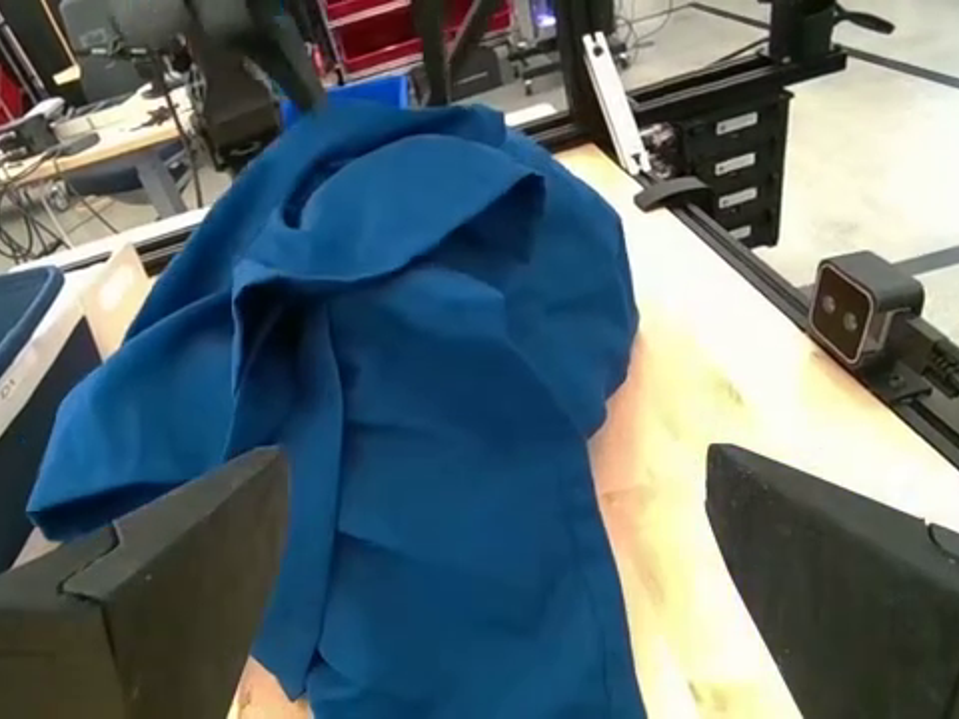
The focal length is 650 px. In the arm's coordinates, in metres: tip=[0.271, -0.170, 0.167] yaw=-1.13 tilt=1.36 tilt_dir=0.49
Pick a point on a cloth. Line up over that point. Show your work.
Cloth: pixel (398, 342)
Where the gripper would land: below the picture
Error right in the picture ≈ -0.037 m
Error up in the picture ≈ 0.121 m
Picture right, in the arm's axes = (cos(yaw), sin(yaw)) = (cos(-1.13), sin(-1.13)) = (0.427, -0.904)
Picture up, in the arm's axes = (-sin(yaw), cos(yaw)) = (0.904, 0.427)
Move = error right * picture right + error up * picture up = -0.037 * (0.427, -0.904) + 0.121 * (0.904, 0.427) = (0.094, 0.085) m
Target = tip + move = (0.271, -0.170) + (0.094, 0.085) = (0.365, -0.085) m
Distance to move = sqrt(0.094^2 + 0.085^2) = 0.127 m
Lined up before moving (within 0.02 m)? 0.127 >= 0.02, so no
